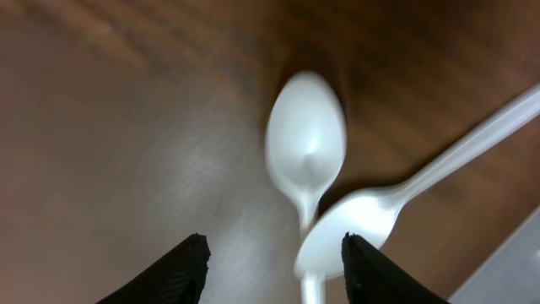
<question>Could you work out how far sideways the hand has to go to line up with the white handle near x=516, y=114, in cm?</question>
<answer>right 12.3 cm</answer>
<question>In the gripper frame, how far must I translate up or down so I'm aligned with the white handle near x=516, y=114, in cm?</question>
<answer>up 3.0 cm</answer>
<question>After a 10 cm push forward along its pointing axis, is the end effector still shy of the white handle near x=516, y=114?</question>
<answer>no</answer>
